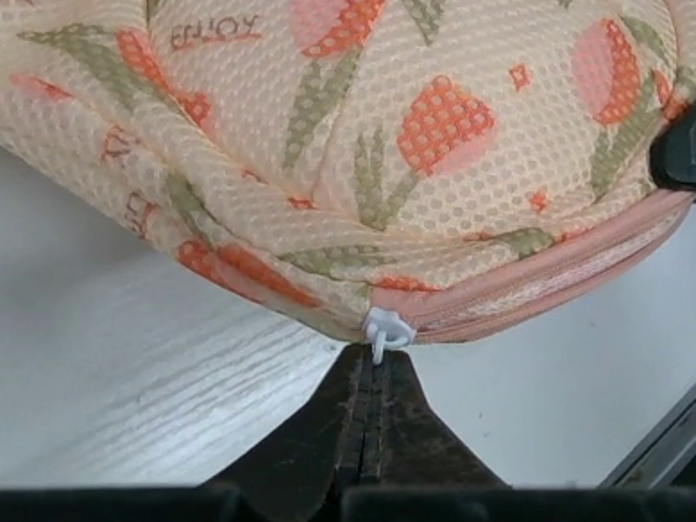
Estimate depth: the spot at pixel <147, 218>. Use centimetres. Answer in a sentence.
Seen from the camera, the spot at pixel <147, 218> lies at a depth of 15.7 cm.

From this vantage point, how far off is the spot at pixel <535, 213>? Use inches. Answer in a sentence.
In this image, the depth of the spot at pixel <535, 213> is roughly 6.2 in.

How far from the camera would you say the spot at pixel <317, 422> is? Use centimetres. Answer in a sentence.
In camera coordinates, the spot at pixel <317, 422> has a depth of 10.0 cm.

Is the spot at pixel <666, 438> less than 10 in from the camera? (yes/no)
no

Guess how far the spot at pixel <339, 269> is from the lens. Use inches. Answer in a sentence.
Relative to the camera, the spot at pixel <339, 269> sits at a depth of 5.6 in.

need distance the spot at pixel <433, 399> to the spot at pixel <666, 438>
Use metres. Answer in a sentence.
The straight-line distance between the spot at pixel <433, 399> and the spot at pixel <666, 438> is 0.179 m.

